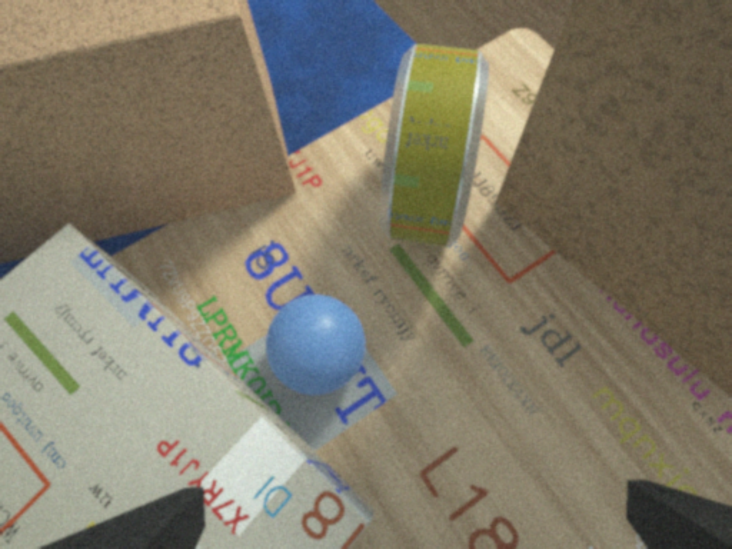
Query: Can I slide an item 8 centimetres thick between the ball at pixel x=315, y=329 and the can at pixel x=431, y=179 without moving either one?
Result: Nope
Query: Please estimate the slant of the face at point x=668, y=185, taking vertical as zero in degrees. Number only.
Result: 0
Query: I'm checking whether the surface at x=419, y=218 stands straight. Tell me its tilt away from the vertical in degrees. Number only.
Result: 14
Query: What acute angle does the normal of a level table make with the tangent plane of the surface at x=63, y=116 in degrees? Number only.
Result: 0
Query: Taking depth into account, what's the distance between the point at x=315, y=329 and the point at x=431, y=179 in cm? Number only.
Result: 7
